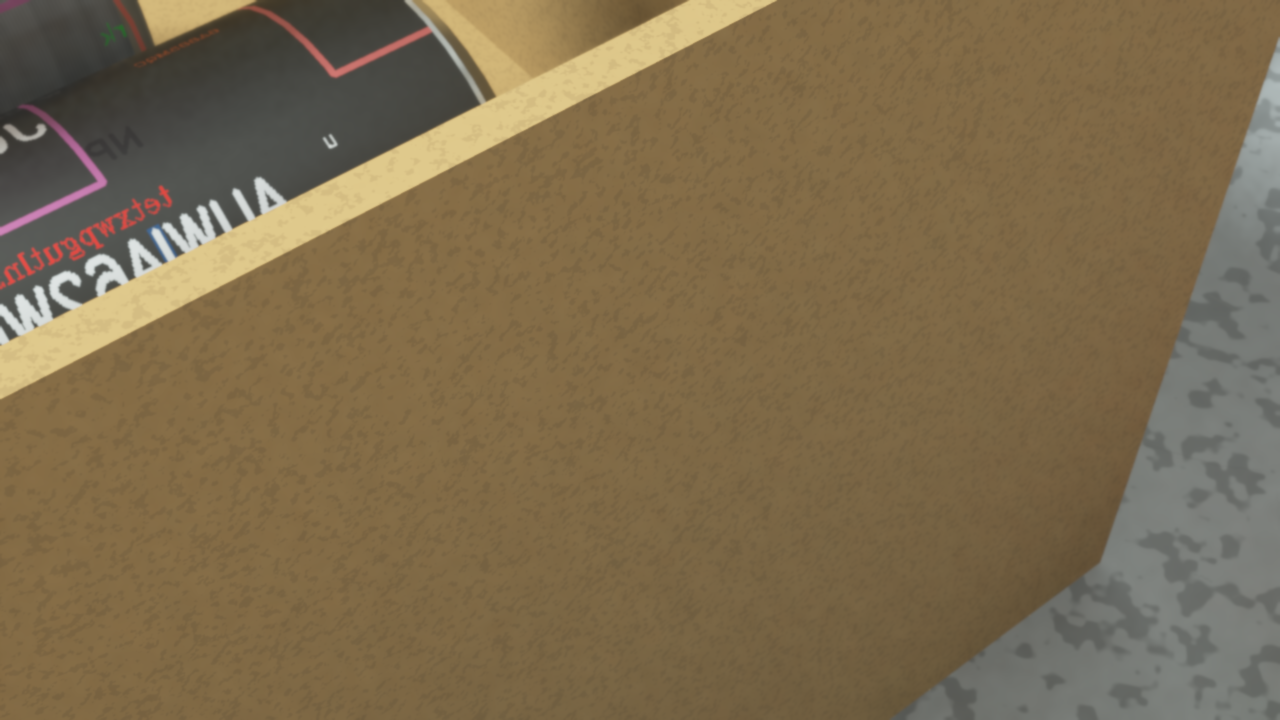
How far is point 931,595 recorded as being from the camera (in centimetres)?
29.0

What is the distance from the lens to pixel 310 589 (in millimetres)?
179

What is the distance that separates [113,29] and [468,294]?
19.8 cm

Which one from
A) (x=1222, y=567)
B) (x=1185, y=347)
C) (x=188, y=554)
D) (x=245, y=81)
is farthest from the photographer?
(x=1185, y=347)

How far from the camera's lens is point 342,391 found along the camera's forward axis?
0.164 metres

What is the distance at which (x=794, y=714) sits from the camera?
28.4cm

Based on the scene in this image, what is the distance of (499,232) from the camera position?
0.164 meters

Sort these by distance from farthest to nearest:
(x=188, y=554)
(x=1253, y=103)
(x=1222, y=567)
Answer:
(x=1222, y=567)
(x=1253, y=103)
(x=188, y=554)

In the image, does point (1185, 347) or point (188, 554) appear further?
point (1185, 347)

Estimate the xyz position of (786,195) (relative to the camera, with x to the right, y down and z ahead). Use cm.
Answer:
(1.5, -1.7, 19.0)

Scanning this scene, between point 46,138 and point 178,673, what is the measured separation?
5.64 inches

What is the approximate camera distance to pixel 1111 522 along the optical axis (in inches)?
12.79

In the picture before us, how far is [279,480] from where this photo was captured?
16.6 centimetres

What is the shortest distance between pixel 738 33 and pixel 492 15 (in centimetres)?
25.5

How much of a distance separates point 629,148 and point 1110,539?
19.7cm

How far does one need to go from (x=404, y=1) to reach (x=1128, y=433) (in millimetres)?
139

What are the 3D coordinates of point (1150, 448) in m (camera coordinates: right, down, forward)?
(0.096, 0.017, 0.352)

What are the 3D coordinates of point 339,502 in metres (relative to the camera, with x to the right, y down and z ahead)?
(-0.028, 0.013, 0.174)

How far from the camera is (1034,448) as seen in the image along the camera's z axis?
279mm

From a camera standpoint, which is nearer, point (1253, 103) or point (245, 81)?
point (1253, 103)

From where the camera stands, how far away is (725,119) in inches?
6.90

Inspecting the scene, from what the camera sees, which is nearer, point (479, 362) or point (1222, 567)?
point (479, 362)
